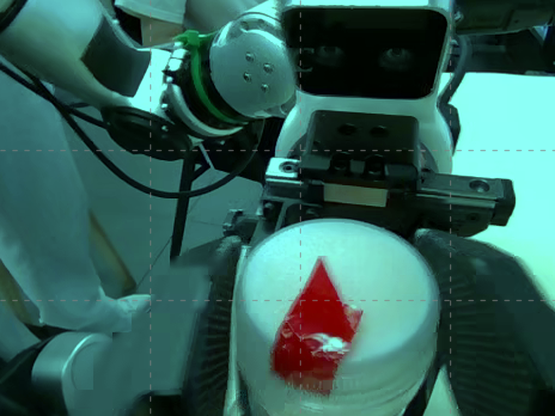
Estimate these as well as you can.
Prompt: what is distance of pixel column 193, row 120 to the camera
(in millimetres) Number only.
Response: 308

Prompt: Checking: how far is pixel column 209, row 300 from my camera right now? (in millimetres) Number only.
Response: 69

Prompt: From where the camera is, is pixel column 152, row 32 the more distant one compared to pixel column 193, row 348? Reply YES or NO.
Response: YES

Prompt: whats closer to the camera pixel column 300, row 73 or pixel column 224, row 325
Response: pixel column 224, row 325

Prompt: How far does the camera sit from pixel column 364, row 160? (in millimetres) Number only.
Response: 137

